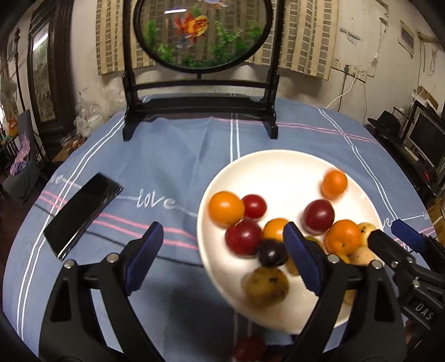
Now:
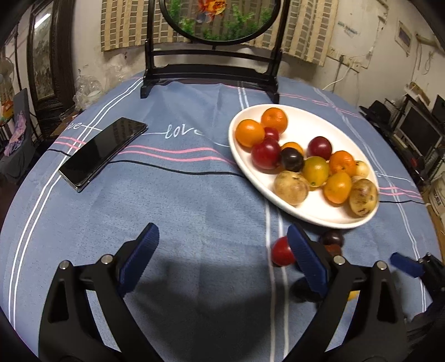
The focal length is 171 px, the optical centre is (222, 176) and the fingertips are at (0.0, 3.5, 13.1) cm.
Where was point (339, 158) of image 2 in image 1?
[340, 231]
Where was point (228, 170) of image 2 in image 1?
[195, 262]
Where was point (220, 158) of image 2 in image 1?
[189, 243]
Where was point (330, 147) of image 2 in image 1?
[331, 214]
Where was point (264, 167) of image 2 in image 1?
[240, 254]
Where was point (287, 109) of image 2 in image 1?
[282, 155]
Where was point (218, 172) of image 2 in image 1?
[184, 263]
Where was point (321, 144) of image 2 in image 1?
[320, 211]
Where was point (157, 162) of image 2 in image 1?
[125, 240]
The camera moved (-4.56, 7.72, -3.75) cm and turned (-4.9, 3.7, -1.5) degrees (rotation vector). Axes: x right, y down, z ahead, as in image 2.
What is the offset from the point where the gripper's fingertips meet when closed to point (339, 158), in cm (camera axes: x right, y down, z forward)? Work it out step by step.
Same point in image 1: (340, 231)
Lens distortion: too large to triangulate
Estimated depth ≈ 19.6 cm
Right of the camera ≈ 16.3 cm
Down from the camera ≈ -2.5 cm
From the fingertips = (right, down, depth) - fingertips = (16.3, -2.5, 19.6) - (0.0, 3.5, 13.1) = (16.3, -6.0, 6.5) cm
Between the fingers? no
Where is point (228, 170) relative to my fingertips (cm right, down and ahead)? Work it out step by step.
Same point in image 1: (195, 262)
Lens distortion: too large to triangulate
Estimated depth ≈ 19.6 cm
Right of the camera = (x - centre x) * depth / focal length = (228 - 222) * 19.6 / 171 = 0.7 cm
Down from the camera = (y - centre y) * depth / focal length = (170 - 176) * 19.6 / 171 = -0.7 cm
From the fingertips = (right, down, depth) - fingertips = (0.7, -0.7, 19.6) - (0.0, 3.5, 13.1) = (0.7, -4.2, 6.5) cm
Between the fingers? no
